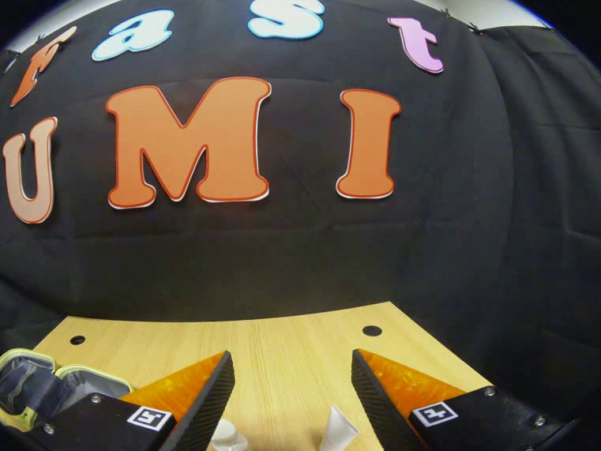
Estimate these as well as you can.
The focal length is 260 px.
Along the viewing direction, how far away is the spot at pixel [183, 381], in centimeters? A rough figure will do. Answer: 9cm or so.
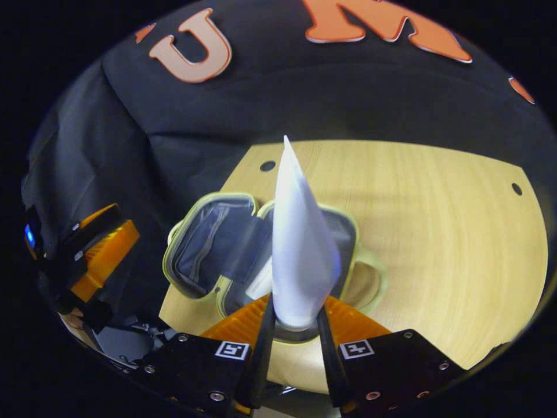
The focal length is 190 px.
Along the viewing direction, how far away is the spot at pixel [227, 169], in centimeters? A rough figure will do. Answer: 66cm or so.
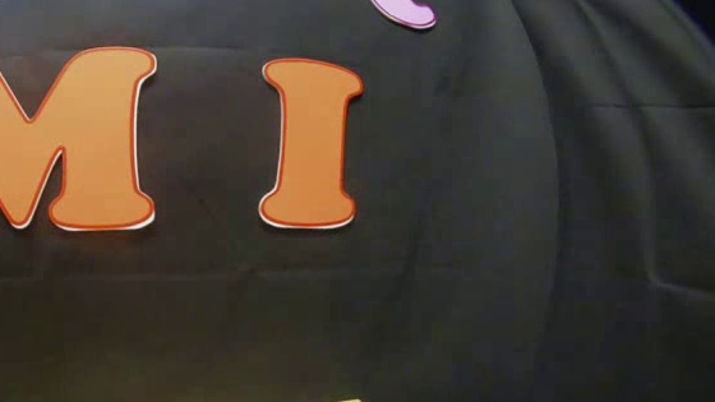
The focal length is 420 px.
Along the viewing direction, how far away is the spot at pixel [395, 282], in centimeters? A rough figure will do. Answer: 75cm or so.
